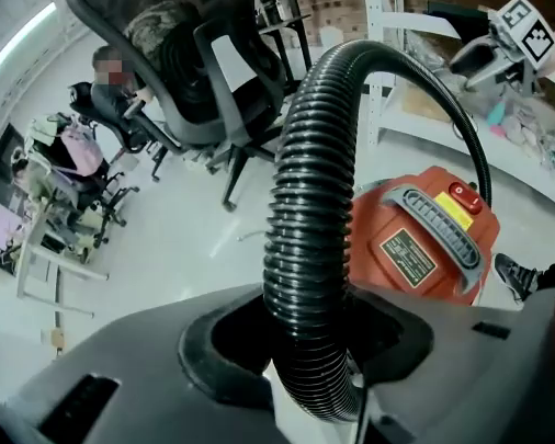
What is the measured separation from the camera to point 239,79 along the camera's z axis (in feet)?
1.31

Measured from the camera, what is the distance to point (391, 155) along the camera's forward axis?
0.68 m

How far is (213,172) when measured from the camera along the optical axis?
1.11 metres

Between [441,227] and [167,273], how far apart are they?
117.5 cm

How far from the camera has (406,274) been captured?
0.14 meters

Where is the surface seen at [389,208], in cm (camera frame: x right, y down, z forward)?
(13.9, -1.4, 17.7)

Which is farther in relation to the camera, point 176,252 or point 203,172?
point 203,172

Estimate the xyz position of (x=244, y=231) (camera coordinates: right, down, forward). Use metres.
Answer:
(-0.163, 0.049, 0.818)

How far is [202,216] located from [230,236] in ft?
0.90

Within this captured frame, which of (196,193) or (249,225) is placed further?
(196,193)

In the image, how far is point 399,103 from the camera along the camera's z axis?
54.4cm

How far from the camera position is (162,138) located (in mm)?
608

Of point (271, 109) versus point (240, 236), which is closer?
point (271, 109)

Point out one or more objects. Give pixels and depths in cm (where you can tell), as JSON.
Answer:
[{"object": "vacuum", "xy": [423, 245], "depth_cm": 14.5}, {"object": "hose", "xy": [309, 195]}]

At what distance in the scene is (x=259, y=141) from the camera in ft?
2.84

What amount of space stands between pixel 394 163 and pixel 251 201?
0.76 meters

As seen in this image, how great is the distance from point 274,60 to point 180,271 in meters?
1.10

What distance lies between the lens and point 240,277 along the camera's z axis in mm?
731
